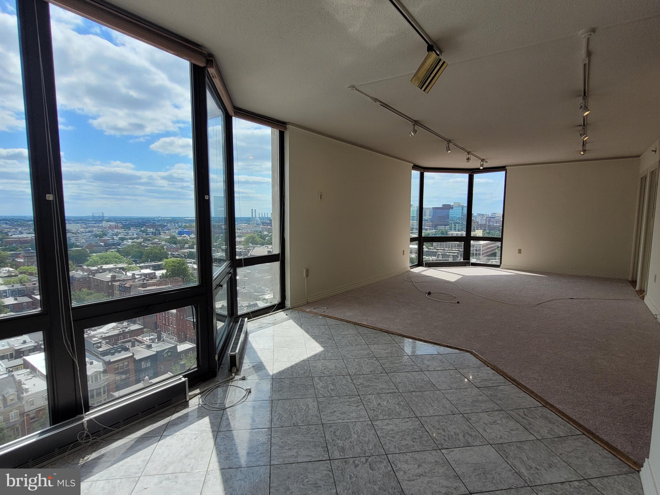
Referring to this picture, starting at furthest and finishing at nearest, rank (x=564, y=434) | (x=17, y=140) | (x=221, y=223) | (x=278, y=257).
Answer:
1. (x=278, y=257)
2. (x=221, y=223)
3. (x=564, y=434)
4. (x=17, y=140)

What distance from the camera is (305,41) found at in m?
2.16

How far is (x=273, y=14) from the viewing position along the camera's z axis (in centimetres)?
189

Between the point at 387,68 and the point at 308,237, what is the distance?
252 centimetres

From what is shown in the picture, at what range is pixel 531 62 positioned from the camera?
92.7 inches

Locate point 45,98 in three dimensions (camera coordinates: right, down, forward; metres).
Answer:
(-1.46, -0.77, 1.59)

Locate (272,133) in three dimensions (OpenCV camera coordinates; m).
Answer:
(-0.77, -1.52, 4.11)

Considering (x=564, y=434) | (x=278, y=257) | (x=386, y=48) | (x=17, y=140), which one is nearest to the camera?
(x=17, y=140)

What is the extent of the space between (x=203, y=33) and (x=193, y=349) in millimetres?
2291

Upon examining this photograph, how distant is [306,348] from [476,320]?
7.34 feet

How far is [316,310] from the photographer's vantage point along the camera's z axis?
14.0 feet

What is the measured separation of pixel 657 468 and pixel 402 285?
175 inches

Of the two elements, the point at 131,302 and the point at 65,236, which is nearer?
the point at 65,236

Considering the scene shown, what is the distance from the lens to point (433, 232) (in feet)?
26.5

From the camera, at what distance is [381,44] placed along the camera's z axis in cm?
217

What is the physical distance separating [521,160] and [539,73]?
185 inches

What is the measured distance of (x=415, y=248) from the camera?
315 inches

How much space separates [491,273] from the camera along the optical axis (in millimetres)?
7035

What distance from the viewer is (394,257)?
675cm

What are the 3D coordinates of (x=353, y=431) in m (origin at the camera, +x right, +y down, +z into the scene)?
(0.15, 1.14, 1.90)

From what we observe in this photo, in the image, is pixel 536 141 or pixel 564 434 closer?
pixel 564 434

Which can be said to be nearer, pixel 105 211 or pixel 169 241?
pixel 105 211

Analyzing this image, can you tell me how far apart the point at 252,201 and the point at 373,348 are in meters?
2.26
